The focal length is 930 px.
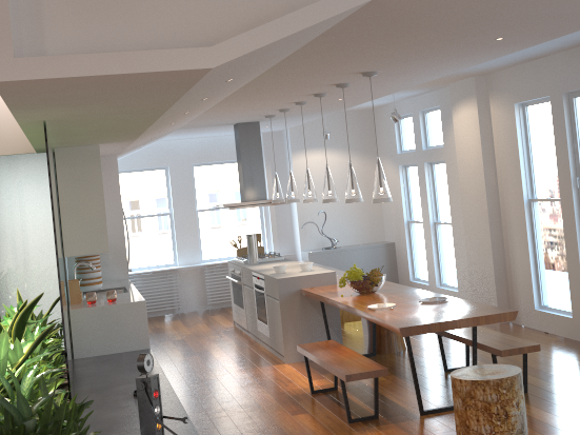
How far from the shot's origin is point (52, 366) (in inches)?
274

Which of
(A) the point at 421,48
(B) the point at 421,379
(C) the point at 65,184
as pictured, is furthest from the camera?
(C) the point at 65,184

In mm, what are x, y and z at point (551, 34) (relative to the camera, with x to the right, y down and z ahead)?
(1643, -1152, 5766)

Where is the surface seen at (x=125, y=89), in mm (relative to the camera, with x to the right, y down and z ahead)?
(-764, -599, 4350)

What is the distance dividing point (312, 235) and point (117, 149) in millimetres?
4661

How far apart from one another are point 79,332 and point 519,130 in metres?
4.76

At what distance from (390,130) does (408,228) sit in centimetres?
142

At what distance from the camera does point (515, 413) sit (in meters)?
5.94

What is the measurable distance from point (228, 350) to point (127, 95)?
19.8 feet

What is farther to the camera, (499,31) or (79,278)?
(79,278)

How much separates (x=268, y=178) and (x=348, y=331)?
392 cm

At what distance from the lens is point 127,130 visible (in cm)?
705

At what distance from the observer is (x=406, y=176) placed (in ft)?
42.8

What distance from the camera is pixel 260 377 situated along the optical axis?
8.67m

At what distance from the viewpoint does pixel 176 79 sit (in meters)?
4.16

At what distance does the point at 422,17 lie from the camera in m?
4.66

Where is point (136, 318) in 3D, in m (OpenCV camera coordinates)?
(-1.39, 0.91, 8.62)

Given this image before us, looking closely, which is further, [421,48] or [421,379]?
[421,379]

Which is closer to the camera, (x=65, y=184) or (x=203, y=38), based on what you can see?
(x=203, y=38)

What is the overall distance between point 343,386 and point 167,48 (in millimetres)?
3490

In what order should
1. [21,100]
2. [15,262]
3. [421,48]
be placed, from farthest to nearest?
[15,262] > [421,48] > [21,100]

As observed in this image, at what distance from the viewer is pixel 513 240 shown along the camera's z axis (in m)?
9.87

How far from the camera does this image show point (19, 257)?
355 inches
